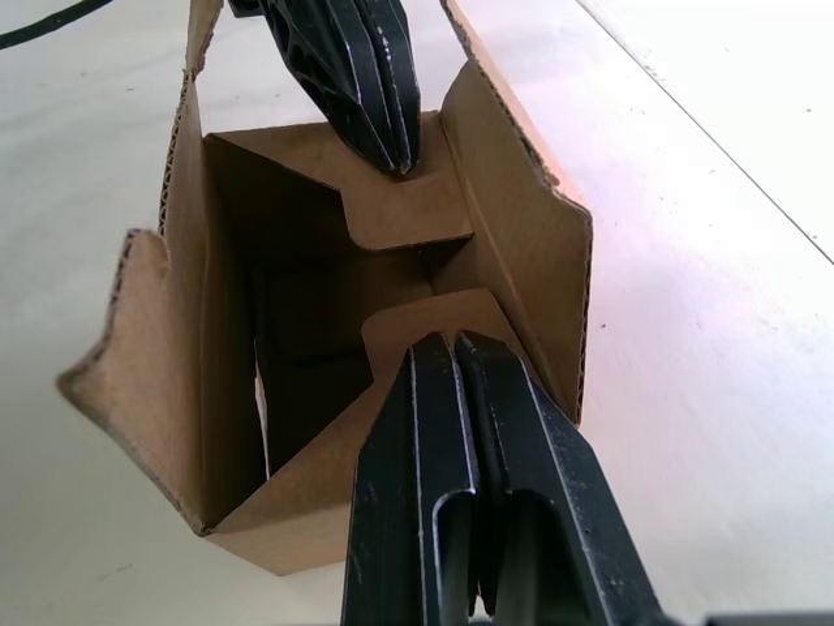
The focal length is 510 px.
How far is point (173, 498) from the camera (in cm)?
6.9
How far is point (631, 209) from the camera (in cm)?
20.7
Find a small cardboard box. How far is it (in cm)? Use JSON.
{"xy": [485, 224], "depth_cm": 12.2}
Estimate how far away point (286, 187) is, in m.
0.14
